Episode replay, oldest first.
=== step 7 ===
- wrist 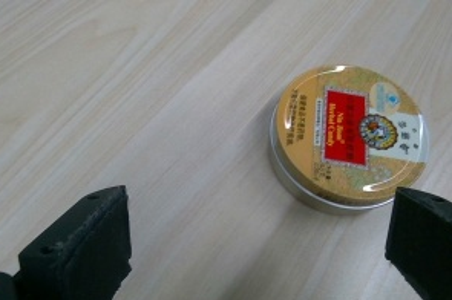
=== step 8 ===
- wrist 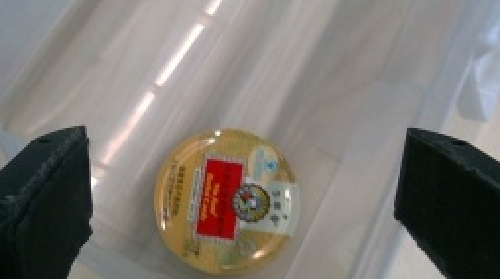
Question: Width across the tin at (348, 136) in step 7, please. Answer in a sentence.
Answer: It's about 71 mm across.

